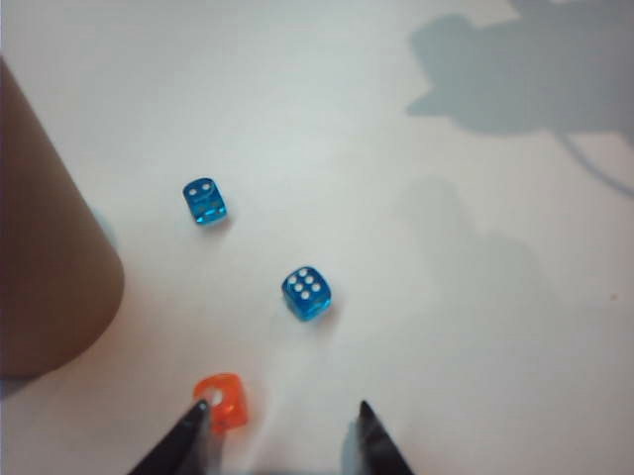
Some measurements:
[request] Compare the orange die near <223, 401> with the point at <275, 200>: which one is closer to the camera?
[reply] orange die near <223, 401>
[request] Say the depth of the point at <209, 15>. Measure in m. Leave out the unit.
[reply] 0.244
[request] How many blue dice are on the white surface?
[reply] There are two blue dice.
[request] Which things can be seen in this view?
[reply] Blue dice, an orange die, a brown rounded object, dark gripper tips and shadows on a white surface are in view.
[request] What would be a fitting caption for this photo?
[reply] Colourful dice on a white tabletop
